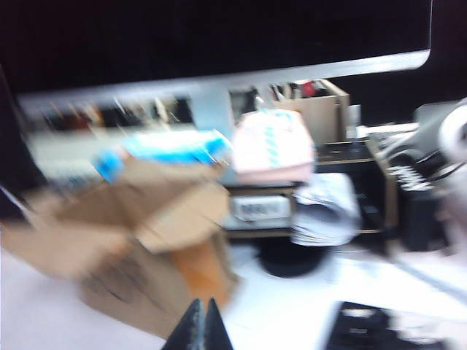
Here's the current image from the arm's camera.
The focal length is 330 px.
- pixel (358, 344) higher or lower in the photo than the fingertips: lower
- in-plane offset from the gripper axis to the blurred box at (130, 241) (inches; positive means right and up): -3.6, -5.0
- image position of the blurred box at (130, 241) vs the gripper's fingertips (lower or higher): higher
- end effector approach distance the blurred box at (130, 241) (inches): 6.3
